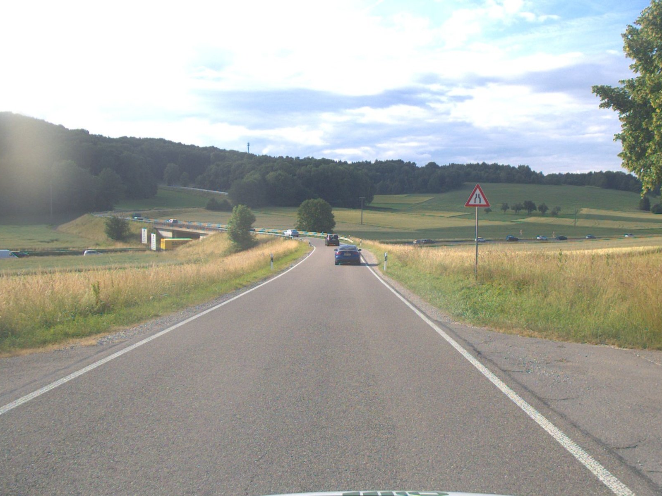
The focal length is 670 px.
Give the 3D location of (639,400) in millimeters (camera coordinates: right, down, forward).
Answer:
(3174, 1495, 6749)

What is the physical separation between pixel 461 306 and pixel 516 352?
6770 millimetres

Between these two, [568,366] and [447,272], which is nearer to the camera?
[568,366]

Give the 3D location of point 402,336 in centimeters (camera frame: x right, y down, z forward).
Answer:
(121, 143, 1125)

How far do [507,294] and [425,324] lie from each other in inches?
197

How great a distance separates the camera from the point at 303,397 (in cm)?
676

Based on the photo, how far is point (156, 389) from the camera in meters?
7.23

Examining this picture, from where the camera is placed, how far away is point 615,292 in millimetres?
12300

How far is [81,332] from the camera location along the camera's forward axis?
38.5ft

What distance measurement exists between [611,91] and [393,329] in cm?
1195

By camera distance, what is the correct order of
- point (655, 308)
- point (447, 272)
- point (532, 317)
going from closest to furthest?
point (655, 308) < point (532, 317) < point (447, 272)

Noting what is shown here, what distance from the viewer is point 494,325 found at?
1320 cm

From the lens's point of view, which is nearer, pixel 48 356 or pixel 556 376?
pixel 556 376

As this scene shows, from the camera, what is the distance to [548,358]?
30.3 feet

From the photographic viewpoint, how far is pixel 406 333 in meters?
11.6

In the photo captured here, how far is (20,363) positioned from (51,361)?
43 centimetres

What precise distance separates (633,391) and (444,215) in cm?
1491

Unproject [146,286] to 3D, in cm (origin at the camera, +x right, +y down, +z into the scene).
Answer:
(-511, 101, 1874)

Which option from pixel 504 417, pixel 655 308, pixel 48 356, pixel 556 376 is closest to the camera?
pixel 504 417

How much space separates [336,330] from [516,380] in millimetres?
5122

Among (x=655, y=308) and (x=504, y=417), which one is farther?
(x=655, y=308)

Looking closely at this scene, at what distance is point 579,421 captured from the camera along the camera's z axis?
19.0 ft

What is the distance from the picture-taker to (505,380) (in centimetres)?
765
